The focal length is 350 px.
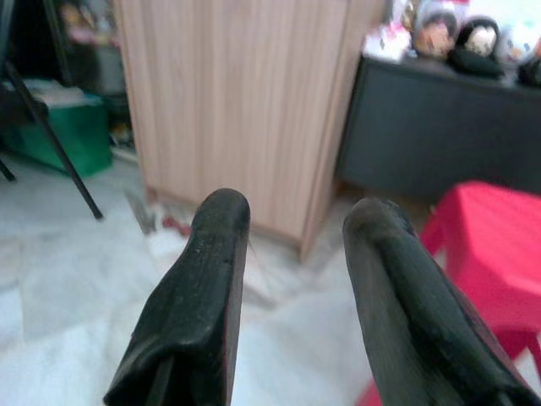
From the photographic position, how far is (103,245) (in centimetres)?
95.9

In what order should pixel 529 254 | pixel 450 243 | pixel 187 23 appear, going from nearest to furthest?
pixel 529 254 < pixel 450 243 < pixel 187 23

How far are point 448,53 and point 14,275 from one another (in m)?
1.25

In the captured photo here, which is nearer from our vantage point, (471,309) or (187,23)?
(471,309)

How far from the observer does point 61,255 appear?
91.5 centimetres

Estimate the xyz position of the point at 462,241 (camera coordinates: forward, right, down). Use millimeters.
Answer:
(471, 265, 48)

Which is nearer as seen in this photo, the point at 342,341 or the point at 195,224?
the point at 195,224

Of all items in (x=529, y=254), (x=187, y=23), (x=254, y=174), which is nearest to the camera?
(x=529, y=254)

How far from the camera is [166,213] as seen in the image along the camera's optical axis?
3.606 feet

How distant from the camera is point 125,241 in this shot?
3.215 ft

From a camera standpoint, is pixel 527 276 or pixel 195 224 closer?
pixel 195 224

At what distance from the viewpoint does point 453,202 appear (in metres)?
0.57

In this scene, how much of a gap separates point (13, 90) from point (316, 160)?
2.340ft

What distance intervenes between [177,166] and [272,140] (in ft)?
1.05

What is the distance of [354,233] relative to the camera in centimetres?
9.5

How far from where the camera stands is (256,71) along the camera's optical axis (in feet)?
2.41

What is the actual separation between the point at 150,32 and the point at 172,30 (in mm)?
64

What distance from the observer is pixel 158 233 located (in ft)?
3.36

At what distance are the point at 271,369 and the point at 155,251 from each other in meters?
0.46

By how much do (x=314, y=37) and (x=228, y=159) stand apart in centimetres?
37.0

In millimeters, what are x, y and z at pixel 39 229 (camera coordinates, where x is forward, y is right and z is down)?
(982, -672, 65)

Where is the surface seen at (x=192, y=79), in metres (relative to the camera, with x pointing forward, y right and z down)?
(0.809, -0.189, -0.305)

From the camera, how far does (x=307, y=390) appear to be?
70.5 cm
